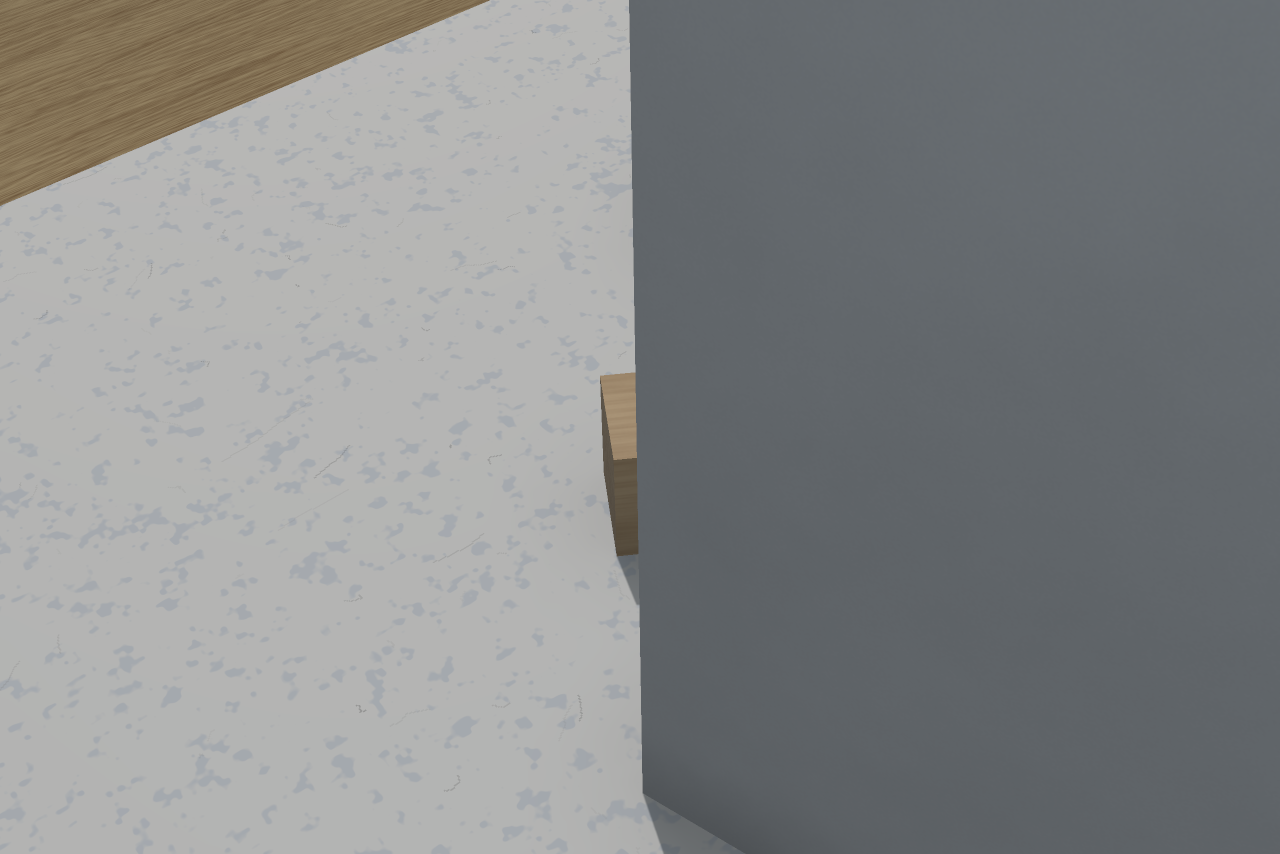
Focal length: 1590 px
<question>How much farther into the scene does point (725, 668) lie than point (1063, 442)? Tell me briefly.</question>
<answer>Point (725, 668) is farther by 11 cm.</answer>
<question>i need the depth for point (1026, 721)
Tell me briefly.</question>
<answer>Close to 33 cm.</answer>
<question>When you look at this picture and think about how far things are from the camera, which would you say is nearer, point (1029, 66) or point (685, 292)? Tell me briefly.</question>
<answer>Closer: point (1029, 66)</answer>
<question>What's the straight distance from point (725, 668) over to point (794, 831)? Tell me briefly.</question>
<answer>About 6 cm.</answer>
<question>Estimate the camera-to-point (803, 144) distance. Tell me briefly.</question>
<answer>Its depth is about 27 cm.</answer>
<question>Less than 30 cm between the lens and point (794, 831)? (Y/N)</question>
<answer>N</answer>
